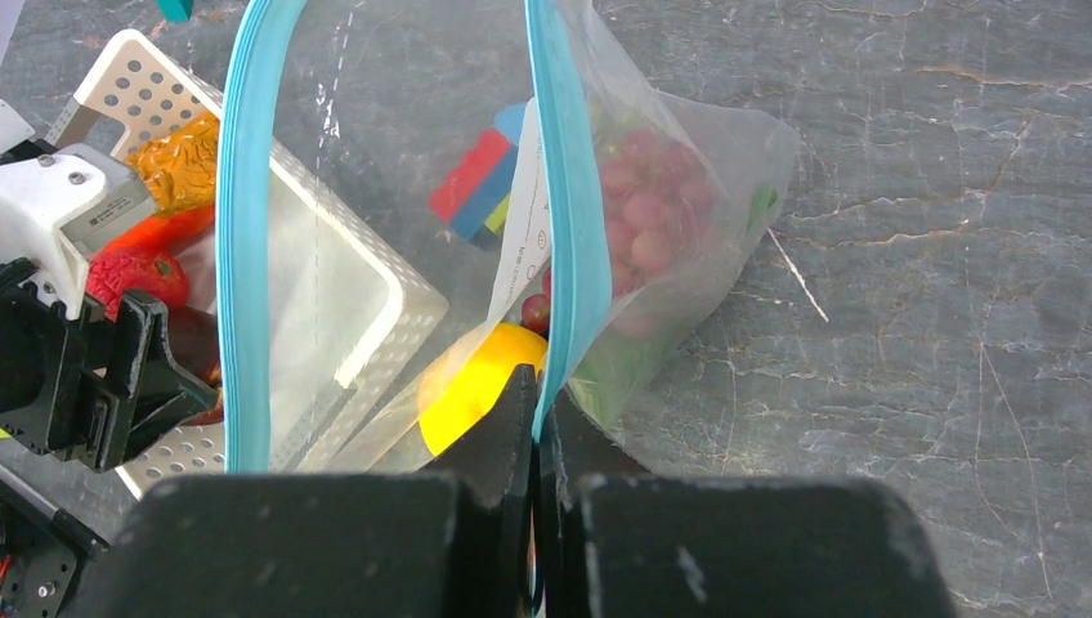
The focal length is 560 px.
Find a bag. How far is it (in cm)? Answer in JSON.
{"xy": [475, 106], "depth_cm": 38.3}
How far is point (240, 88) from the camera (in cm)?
14.1
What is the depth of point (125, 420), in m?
0.288
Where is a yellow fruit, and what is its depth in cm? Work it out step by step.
Location: (513, 348)
Opposite edges: (418, 423), (528, 331)
Span in pixels = sqrt((528 - 418)**2 + (423 - 331)**2) = 143 px
Real span ~ 6.9 cm
Depth = focal length * real span / span in pixels = 560 * 6.9 / 143 = 27.0 cm
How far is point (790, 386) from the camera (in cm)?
31.3
